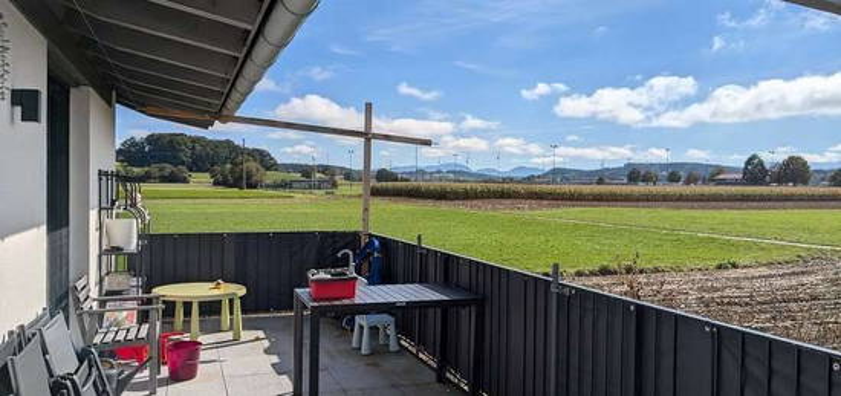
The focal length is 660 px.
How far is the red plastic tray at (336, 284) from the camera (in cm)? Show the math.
Edge pixels: (308, 285), (357, 283)
Physical size ~ 33.4 cm
Size in pixels = sqrt((357 - 308)**2 + (285 - 283)**2) = 49 px
Depth = focal length * physical size / size in pixels = 660 * 33.4 / 49 = 449.9 cm
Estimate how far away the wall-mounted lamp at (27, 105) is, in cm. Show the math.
Edge pixels: (25, 88), (25, 122)
Physical size ~ 16.1 cm
Size in pixels = 122 - 88 = 34 px
Depth = focal length * physical size / size in pixels = 660 * 16.1 / 34 = 312.5 cm
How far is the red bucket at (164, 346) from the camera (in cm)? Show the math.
Edge pixels: (183, 332), (162, 364)
Physical size ~ 32.3 cm
Size in pixels = sqrt((183 - 162)**2 + (364 - 332)**2) = 38 px
Depth = focal length * physical size / size in pixels = 660 * 32.3 / 38 = 561.0 cm
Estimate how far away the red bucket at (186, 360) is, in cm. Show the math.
Edge pixels: (184, 339), (184, 381)
Physical size ~ 32.4 cm
Size in pixels = 381 - 339 = 42 px
Depth = focal length * physical size / size in pixels = 660 * 32.4 / 42 = 509.1 cm
